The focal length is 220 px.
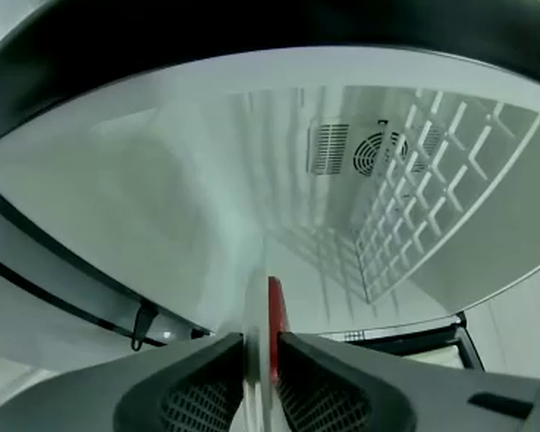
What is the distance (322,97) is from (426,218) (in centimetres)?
17.2

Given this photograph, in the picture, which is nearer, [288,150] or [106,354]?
[106,354]

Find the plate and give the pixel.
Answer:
[270,388]

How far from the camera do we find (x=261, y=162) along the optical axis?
0.313 m

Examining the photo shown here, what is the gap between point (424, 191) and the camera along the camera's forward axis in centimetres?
19.9

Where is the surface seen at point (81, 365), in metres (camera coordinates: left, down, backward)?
(0.160, 0.128, -0.131)

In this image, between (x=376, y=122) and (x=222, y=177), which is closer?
(x=376, y=122)

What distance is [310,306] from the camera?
34.7 centimetres

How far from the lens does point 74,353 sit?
12.6cm

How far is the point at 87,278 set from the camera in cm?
14.7

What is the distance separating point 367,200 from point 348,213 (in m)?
0.065

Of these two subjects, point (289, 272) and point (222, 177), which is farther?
point (289, 272)

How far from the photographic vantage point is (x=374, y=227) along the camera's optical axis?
0.316 metres

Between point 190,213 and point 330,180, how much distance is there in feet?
0.725

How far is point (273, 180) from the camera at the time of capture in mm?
344

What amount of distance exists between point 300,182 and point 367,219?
12.3 cm

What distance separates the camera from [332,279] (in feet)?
1.216

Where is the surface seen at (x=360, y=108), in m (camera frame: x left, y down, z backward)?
(-0.110, -0.131, -0.245)
